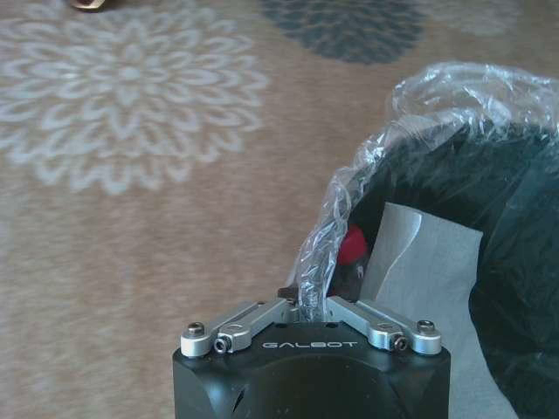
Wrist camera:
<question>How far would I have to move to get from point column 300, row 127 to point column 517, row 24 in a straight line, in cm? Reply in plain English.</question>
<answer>Straight-line distance, point column 300, row 127 to point column 517, row 24: 67.1 cm.</answer>
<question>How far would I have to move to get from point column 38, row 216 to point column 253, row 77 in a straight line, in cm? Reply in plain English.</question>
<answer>Straight-line distance, point column 38, row 216 to point column 253, row 77: 39.0 cm.</answer>
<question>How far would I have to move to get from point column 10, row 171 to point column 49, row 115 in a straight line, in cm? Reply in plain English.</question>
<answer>Straight-line distance, point column 10, row 171 to point column 49, row 115: 10.0 cm.</answer>
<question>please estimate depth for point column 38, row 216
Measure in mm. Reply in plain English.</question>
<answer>Point column 38, row 216 appears at a camera distance of 431 mm.</answer>
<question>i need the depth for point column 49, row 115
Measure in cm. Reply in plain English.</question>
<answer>Point column 49, row 115 is at a depth of 49.3 cm.</answer>
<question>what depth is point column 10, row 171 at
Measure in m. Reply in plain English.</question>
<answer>Along the camera's viewing axis, point column 10, row 171 is 0.448 m out.</answer>
